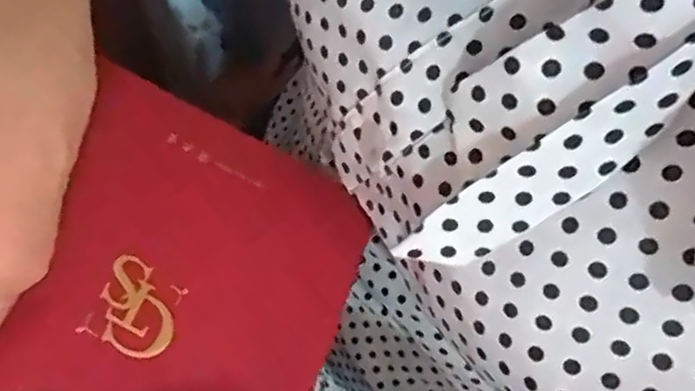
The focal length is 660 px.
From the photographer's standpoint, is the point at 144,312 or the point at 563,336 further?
the point at 144,312

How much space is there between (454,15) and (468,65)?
0.047 feet

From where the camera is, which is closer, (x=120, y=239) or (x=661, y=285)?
(x=661, y=285)

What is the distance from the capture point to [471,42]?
0.586 ft

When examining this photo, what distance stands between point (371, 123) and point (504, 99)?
4.8 centimetres

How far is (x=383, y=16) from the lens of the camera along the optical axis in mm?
188

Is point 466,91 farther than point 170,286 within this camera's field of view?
No

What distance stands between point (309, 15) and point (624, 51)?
9.8cm

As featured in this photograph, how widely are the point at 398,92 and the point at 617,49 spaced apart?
0.059 meters

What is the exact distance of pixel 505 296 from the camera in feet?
0.574

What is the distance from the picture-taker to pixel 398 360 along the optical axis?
1.174ft

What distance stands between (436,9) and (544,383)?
10.1 cm

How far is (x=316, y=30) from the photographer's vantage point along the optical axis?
208 mm

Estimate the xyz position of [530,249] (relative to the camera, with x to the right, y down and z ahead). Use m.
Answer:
(0.045, 0.014, 0.171)

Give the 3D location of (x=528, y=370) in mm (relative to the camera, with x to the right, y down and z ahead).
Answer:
(46, 45, 172)

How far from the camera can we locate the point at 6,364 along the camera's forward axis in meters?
0.170

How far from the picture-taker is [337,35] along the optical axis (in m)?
0.200

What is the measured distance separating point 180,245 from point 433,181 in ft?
0.285

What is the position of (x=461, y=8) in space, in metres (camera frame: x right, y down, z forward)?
(0.029, -0.049, 0.181)

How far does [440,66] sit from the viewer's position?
18.1 centimetres

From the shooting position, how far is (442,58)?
18.1cm
